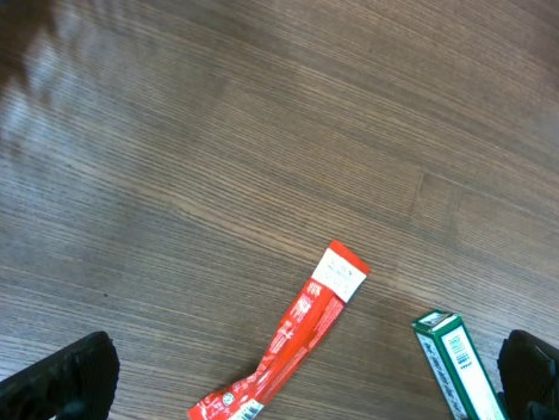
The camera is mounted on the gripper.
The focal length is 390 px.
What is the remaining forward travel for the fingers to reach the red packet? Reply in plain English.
The approach-axis offset between the TCP and the red packet is 91 millimeters.

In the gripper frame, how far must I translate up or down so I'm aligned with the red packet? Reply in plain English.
In the wrist view, the vertical jog that puts the tool tip in line with the red packet is 139 millimeters down.

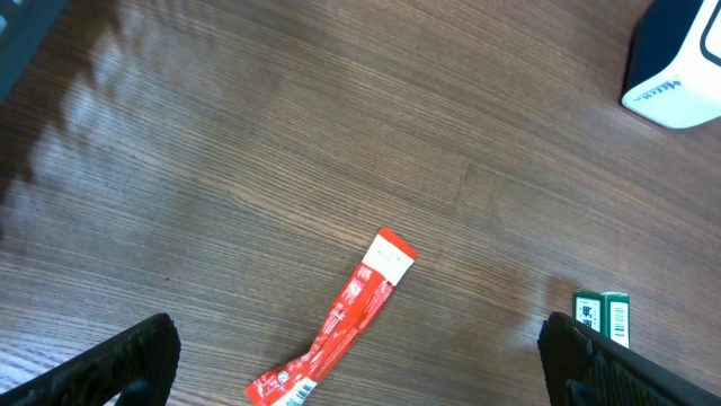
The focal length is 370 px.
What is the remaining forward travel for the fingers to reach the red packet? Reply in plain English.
The approach-axis offset between the TCP and the red packet is 90 millimeters.

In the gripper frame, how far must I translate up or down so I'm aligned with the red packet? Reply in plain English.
In the wrist view, the vertical jog that puts the tool tip in line with the red packet is 140 millimeters down.

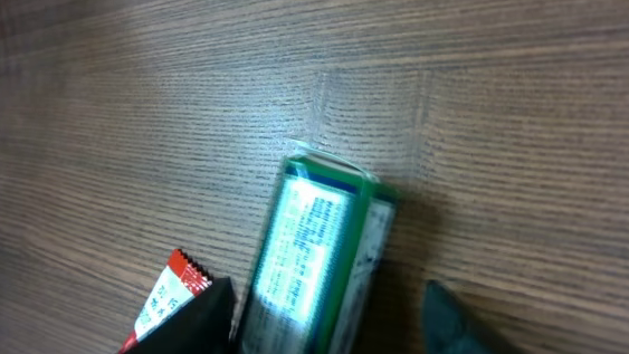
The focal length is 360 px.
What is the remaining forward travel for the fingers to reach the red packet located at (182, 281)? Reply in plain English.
The approach-axis offset between the TCP and the red packet located at (182, 281) is 34 millimeters.

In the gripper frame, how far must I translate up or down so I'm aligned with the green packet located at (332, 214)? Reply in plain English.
In the wrist view, the vertical jog that puts the tool tip in line with the green packet located at (332, 214) is 26 millimeters up.

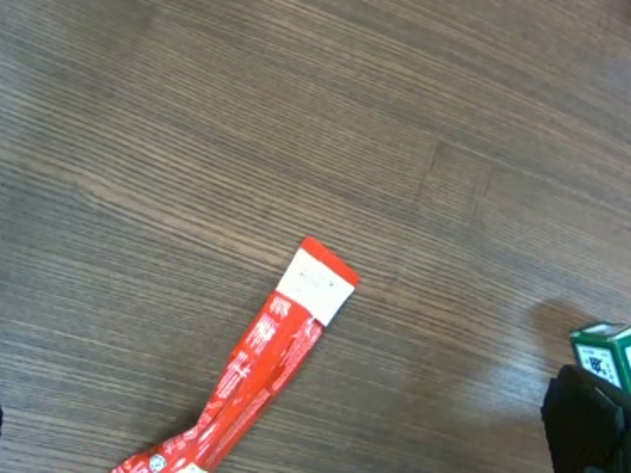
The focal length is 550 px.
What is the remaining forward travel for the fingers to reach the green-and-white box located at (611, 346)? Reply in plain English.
The approach-axis offset between the TCP and the green-and-white box is 156 millimeters.

